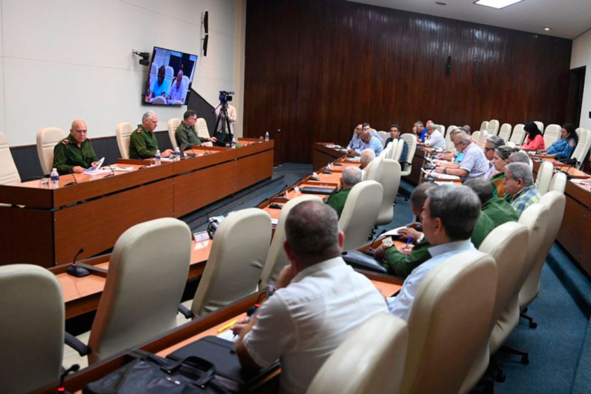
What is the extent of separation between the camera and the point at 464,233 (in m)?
2.17

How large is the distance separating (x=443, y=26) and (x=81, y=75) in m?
9.61

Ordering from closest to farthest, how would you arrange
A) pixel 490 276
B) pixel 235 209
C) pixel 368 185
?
1. pixel 490 276
2. pixel 368 185
3. pixel 235 209

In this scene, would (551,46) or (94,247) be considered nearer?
(94,247)

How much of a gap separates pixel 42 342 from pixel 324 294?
1017mm

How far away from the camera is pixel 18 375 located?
69.4 inches

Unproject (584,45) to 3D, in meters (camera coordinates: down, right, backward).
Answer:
(-3.70, 7.05, -13.05)

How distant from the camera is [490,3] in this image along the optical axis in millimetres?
11156

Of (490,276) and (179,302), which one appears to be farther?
(179,302)

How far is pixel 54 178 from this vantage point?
4.25 meters

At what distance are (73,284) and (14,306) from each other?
3.06 ft

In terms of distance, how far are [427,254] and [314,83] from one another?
36.8ft

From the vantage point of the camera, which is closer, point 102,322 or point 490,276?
point 490,276

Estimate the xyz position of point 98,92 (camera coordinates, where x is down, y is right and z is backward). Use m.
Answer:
(-1.48, -2.80, -7.60)

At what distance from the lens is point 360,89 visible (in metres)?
13.5

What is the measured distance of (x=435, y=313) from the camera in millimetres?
1432

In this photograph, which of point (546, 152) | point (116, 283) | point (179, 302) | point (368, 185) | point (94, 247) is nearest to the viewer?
point (116, 283)

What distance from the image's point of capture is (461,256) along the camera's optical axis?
5.17ft

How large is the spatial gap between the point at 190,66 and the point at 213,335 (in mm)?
8804

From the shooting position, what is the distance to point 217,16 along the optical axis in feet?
37.4

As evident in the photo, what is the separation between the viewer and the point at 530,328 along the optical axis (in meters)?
3.84

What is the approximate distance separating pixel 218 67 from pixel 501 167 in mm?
8069

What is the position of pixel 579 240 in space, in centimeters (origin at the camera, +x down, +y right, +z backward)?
(41, 265, -499)
